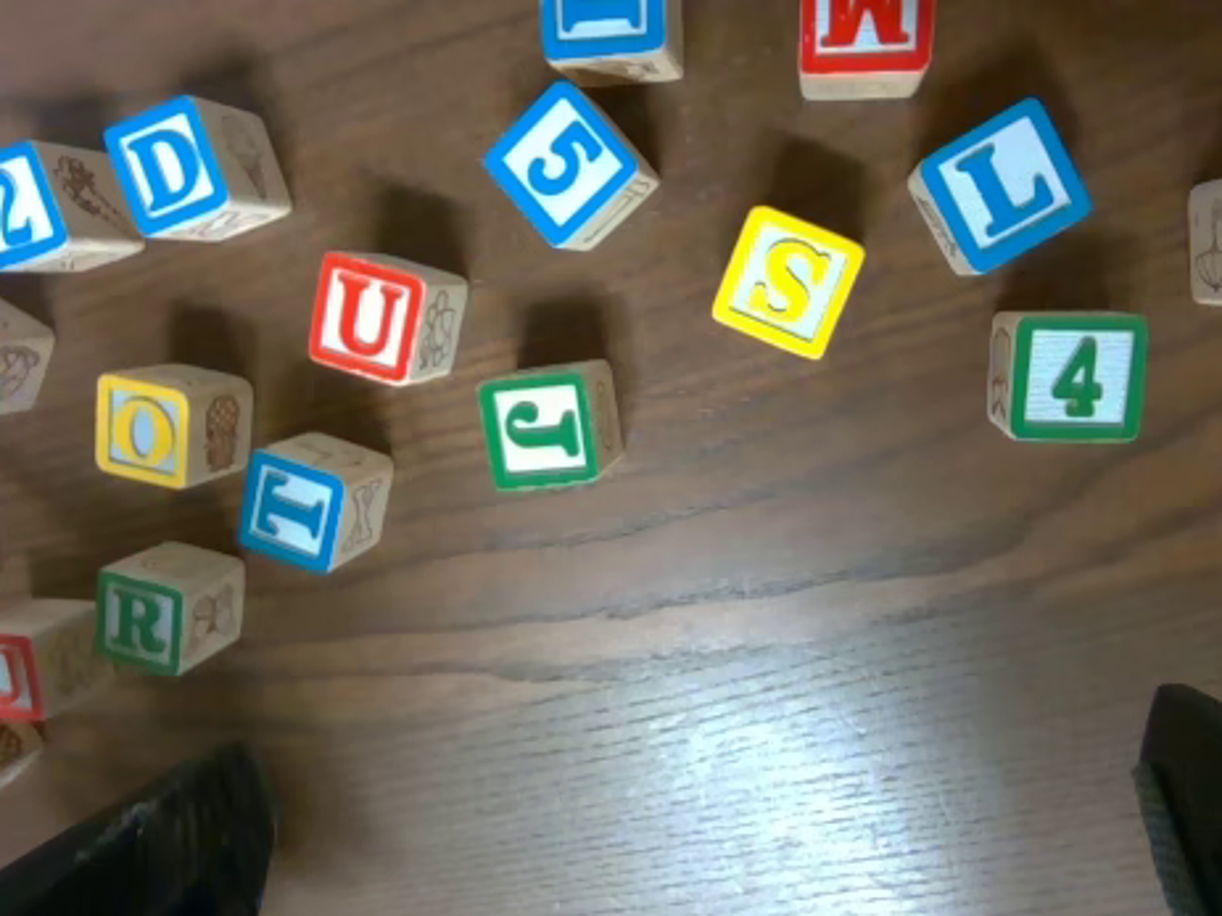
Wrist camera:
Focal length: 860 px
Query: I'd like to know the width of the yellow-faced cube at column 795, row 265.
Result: 29 mm
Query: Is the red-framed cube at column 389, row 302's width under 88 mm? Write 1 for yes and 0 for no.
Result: 1
